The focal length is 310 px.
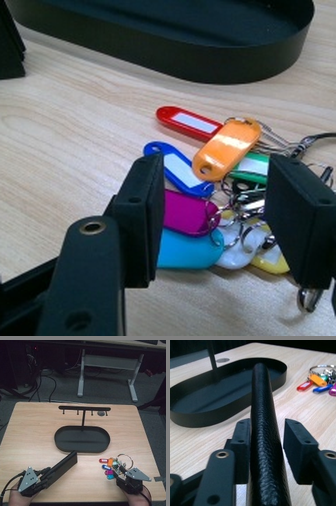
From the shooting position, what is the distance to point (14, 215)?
15.7 cm

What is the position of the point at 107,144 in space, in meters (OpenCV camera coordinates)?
(-0.036, -0.014, 0.185)

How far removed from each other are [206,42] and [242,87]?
65mm

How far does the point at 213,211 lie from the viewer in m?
0.14

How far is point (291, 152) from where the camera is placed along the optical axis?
0.551 ft

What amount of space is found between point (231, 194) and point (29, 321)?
10.8 cm

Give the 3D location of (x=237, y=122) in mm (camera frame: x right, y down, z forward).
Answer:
(40, -26, 173)

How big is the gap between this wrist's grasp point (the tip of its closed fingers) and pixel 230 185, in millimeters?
48

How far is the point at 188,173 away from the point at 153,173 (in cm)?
7.5

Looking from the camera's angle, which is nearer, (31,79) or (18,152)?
(18,152)

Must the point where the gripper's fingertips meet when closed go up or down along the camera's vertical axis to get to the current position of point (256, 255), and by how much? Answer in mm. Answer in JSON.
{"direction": "down", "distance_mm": 32}

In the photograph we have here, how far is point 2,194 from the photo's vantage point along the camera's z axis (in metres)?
0.17

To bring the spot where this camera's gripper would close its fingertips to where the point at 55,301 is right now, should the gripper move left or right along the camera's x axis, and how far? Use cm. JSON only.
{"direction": "left", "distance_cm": 3.6}

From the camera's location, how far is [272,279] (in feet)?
0.43

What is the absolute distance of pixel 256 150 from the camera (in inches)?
6.79

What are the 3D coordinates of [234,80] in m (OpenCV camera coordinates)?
(0.049, -0.064, 0.218)

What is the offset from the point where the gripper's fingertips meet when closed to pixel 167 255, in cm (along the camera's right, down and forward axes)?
(-1.8, 3.1, 2.0)

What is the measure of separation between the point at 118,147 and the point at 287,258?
12.4 centimetres

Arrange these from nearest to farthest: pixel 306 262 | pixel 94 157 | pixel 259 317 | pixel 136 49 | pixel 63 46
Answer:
pixel 306 262, pixel 259 317, pixel 94 157, pixel 136 49, pixel 63 46

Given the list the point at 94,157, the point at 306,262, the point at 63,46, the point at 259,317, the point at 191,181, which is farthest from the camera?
the point at 63,46

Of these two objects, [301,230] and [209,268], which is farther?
[209,268]

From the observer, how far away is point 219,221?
13.6cm

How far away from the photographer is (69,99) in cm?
21.3

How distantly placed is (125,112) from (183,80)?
53 millimetres

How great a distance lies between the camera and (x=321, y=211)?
68mm

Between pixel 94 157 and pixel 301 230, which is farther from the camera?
pixel 94 157

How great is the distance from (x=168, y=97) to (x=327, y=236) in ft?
0.53
